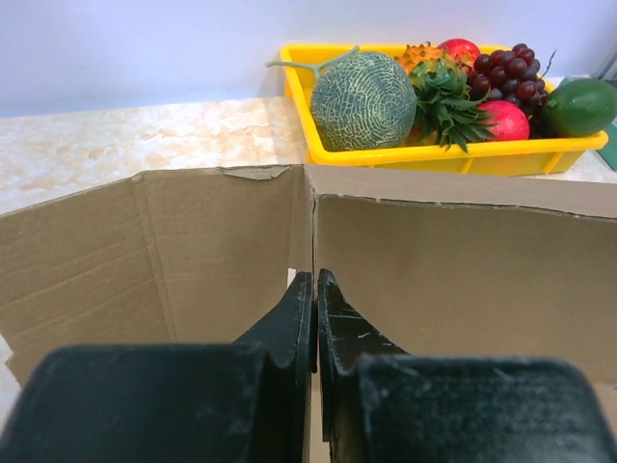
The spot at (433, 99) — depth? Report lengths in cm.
42.8 centimetres
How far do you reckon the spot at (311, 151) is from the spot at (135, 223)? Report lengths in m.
0.249 metres
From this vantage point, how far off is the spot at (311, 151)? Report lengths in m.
0.390 metres
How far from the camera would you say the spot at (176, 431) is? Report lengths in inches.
1.2 inches
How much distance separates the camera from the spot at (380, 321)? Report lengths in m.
0.207 metres
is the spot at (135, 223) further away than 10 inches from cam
nope
